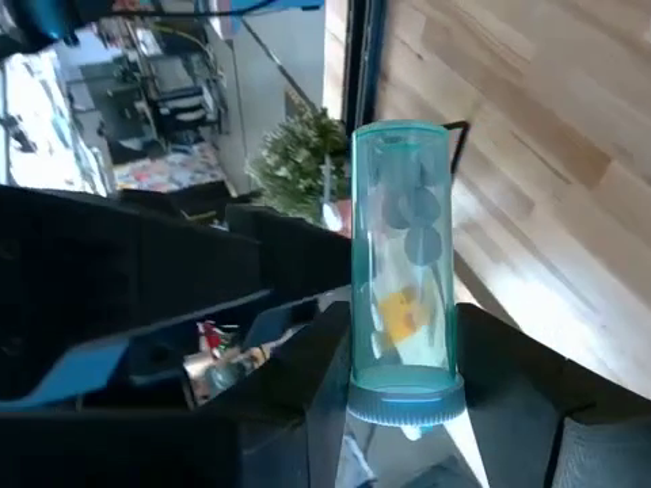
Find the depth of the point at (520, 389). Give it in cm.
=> Around 6.8 cm
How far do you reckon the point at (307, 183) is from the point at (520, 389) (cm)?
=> Around 54.5 cm
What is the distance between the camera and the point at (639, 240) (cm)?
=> Around 34.4 cm
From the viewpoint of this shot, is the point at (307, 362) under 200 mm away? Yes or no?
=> Yes
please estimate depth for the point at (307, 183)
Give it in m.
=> Around 0.600 m
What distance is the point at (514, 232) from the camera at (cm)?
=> Around 48.5 cm
